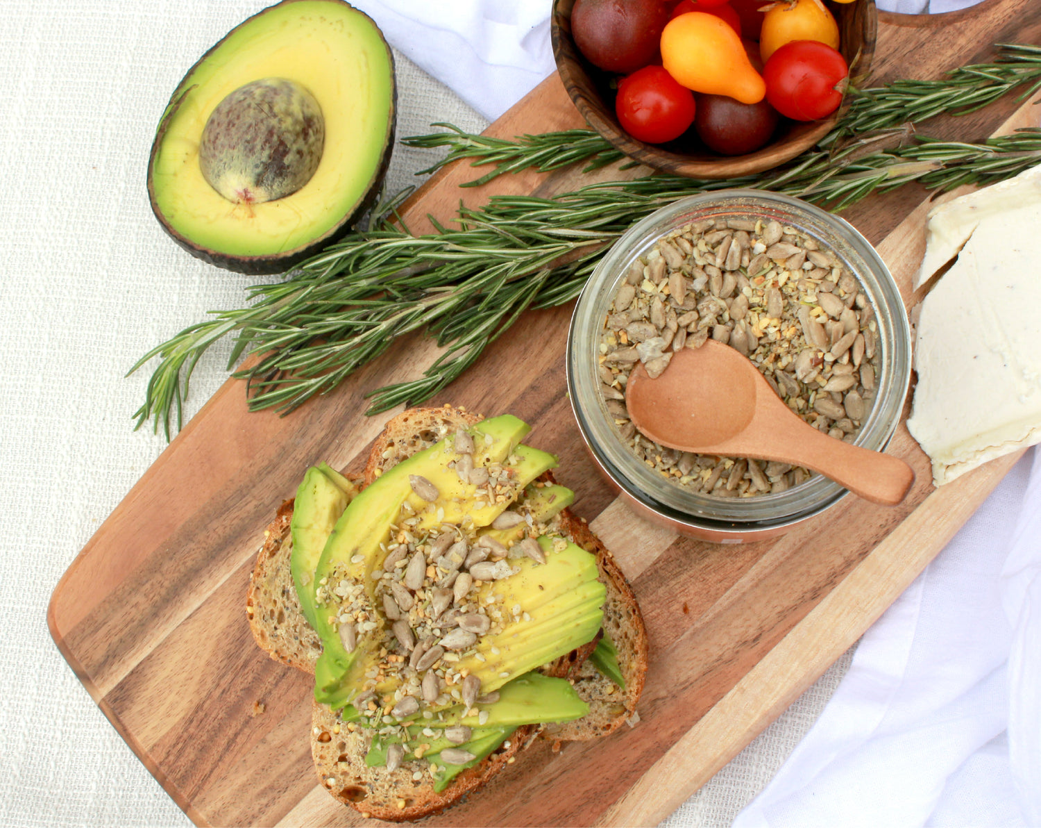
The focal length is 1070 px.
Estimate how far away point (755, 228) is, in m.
0.313
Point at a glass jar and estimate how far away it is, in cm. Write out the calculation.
Location: (651, 480)
Edge pixels: (638, 511), (832, 214)
Size in the image = sqrt((832 - 638)^2 + (511 - 214)^2) = 355 px
Real size ≈ 10.1 cm
Distance = focal length * real size / size in the image = 1070 * 10.1 / 355 = 30.4 cm
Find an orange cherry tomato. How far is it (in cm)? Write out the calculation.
Location: (709, 58)
Edge pixels: (665, 25), (762, 97)
Size in the image = sqrt((762 - 665)^2 + (97 - 25)^2) = 121 px
Real size ≈ 3.4 cm
Distance = focal length * real size / size in the image = 1070 * 3.4 / 121 = 30.1 cm
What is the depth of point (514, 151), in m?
0.356
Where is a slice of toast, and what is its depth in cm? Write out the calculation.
Location: (353, 744)
Edge pixels: (250, 622), (640, 681)
Size in the image = sqrt((640 - 250)^2 + (681 - 622)^2) = 394 px
Real size ≈ 12.6 cm
Distance = focal length * real size / size in the image = 1070 * 12.6 / 394 = 34.2 cm
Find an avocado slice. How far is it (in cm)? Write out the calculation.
Location: (375, 533)
Edge pixels: (314, 675), (504, 415)
Size in the image = sqrt((504 - 314)^2 + (675 - 415)^2) = 322 px
Real size ≈ 9.1 cm
Distance = focal length * real size / size in the image = 1070 * 9.1 / 322 = 30.2 cm
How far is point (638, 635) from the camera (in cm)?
34.4
